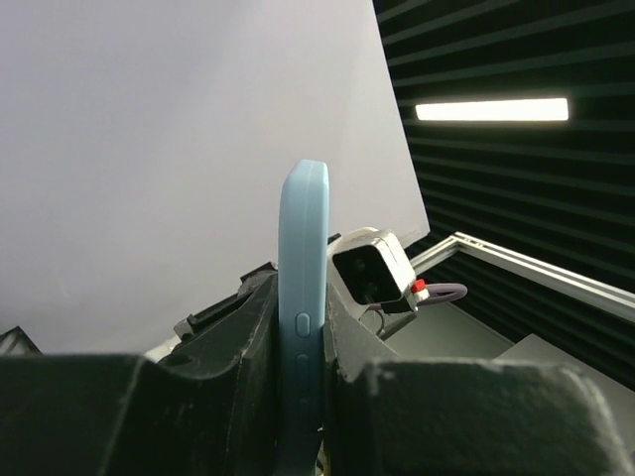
How far into the scene is the point at x=494, y=17, counting from the camera? Reply in plain English. -> The point at x=494, y=17 sits about 1.98m away.
Quick check: how far is the point at x=442, y=344 from the point at x=93, y=245? Reply in plain English. -> Best guess: 3.13m.
What's the front-to-back distance from the point at x=493, y=58 to the point at x=487, y=212, relative to the camera? Reply in plain English. -> 0.74m behind.
Answer this for the image: the point at x=93, y=245 closer to the camera than the point at x=421, y=60? Yes or no? -> Yes.
How far does the camera sit from the point at x=529, y=121? Reply in plain English. -> Close to 2.12m.
